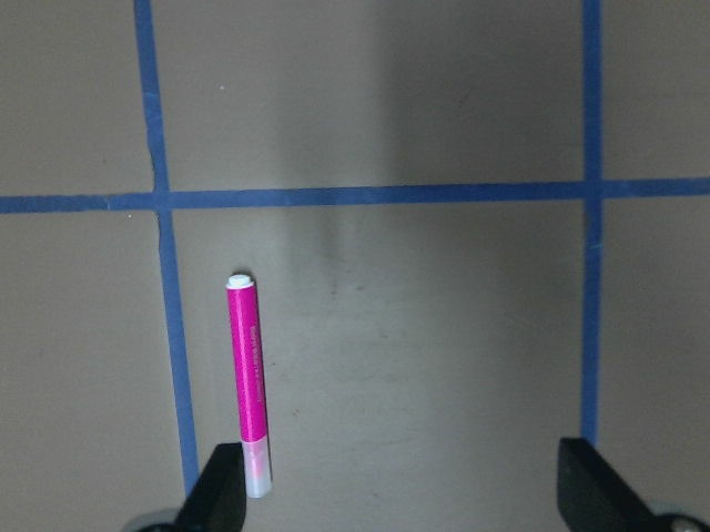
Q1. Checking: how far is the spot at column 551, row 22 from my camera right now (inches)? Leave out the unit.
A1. 10.4

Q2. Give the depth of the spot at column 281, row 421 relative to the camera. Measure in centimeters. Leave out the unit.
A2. 31.4

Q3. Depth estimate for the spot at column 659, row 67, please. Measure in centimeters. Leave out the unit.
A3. 26.9

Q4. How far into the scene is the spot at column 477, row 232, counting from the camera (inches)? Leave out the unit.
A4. 11.3

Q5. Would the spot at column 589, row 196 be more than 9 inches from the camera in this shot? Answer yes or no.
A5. yes

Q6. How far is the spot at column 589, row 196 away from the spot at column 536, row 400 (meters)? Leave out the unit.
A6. 0.123

